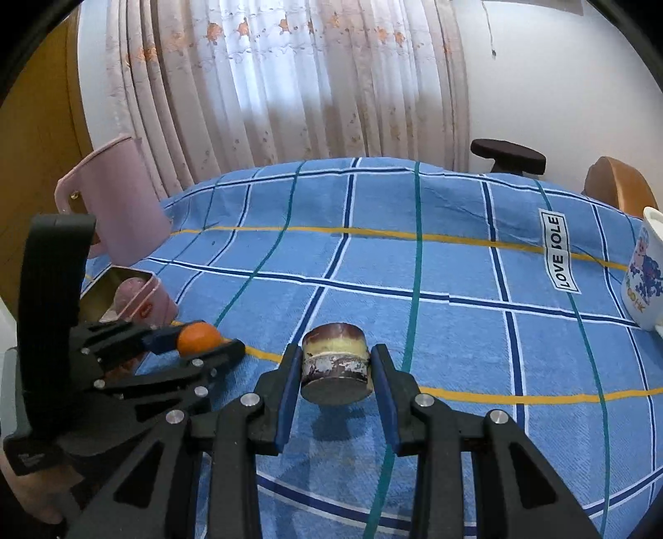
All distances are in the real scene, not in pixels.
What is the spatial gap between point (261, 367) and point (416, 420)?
4.75 inches

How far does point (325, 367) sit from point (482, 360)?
106 mm

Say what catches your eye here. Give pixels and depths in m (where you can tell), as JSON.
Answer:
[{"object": "pink bag", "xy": [112, 198]}, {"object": "small round worn tin", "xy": [336, 367], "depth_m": 0.104}, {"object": "dark stool", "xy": [507, 156], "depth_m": 1.283}]

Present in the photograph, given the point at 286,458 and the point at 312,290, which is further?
the point at 312,290

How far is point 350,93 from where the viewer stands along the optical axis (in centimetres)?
102.3

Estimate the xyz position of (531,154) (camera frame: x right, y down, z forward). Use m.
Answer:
(1.426, -0.944, 1.231)

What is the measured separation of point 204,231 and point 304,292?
23.3 centimetres

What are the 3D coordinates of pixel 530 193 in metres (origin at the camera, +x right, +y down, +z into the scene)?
(0.212, -0.099, 0.200)

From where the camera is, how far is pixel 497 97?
1.37m

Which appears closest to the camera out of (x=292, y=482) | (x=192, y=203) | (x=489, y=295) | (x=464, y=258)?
(x=292, y=482)

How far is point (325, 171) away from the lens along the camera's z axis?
0.30m

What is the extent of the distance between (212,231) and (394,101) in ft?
4.84

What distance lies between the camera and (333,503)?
3.64 inches

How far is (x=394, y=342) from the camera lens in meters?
0.16

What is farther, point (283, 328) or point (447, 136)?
point (447, 136)

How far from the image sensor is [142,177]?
310 mm

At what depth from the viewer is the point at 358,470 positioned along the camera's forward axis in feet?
0.35

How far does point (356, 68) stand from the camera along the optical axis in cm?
97.6
